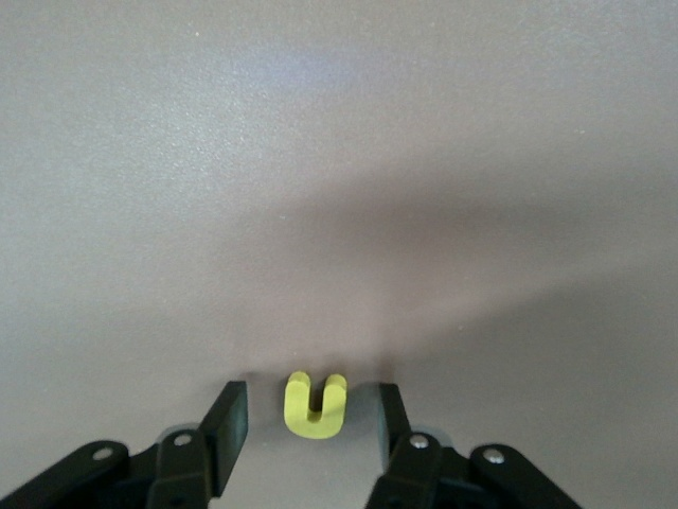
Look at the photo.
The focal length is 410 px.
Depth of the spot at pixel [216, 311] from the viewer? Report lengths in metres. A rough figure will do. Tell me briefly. Seen from the camera, the spot at pixel [216, 311] lies at a depth of 0.16 m.
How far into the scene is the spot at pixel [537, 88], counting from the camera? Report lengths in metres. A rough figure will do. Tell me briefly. The spot at pixel [537, 88] sits 0.14 m from the camera.
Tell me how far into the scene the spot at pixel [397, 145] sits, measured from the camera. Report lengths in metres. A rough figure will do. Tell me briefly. The camera sees the spot at pixel [397, 145] at a depth of 0.14 m.
